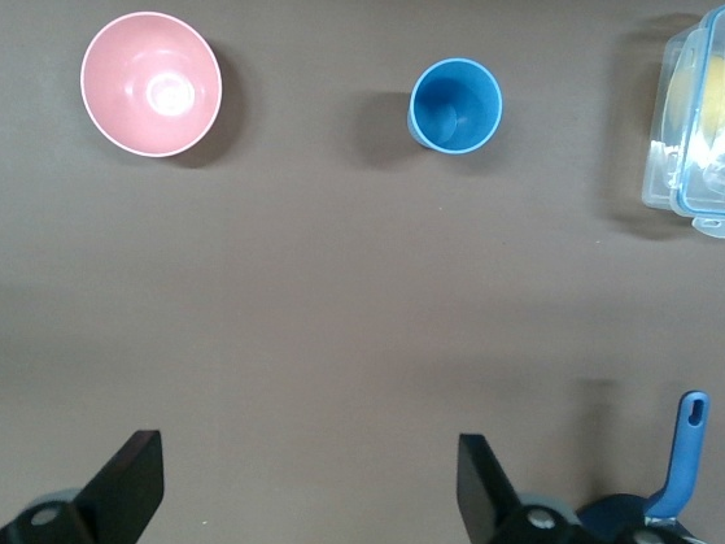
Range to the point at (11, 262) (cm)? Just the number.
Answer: 54.3
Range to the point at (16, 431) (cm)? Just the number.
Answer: 57.7
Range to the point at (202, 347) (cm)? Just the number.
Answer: 57.4
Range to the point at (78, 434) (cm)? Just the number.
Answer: 58.2
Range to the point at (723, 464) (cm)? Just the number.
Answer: 64.7
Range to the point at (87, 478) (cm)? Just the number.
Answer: 59.3
